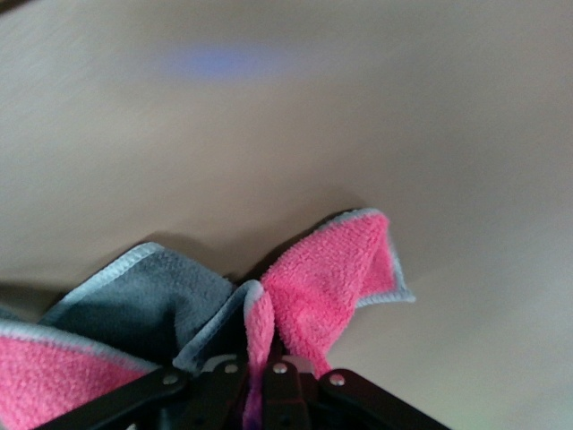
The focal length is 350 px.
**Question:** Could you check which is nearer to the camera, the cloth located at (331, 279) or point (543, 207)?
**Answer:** The cloth located at (331, 279).

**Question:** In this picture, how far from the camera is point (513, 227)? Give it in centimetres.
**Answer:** 18.3 centimetres.

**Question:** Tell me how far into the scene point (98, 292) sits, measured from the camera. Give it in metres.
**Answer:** 0.139 metres.

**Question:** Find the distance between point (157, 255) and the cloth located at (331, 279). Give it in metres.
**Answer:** 0.073 metres.

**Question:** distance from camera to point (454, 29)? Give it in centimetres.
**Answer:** 13.0 centimetres.

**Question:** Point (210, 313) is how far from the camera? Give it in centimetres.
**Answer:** 14.7 centimetres.

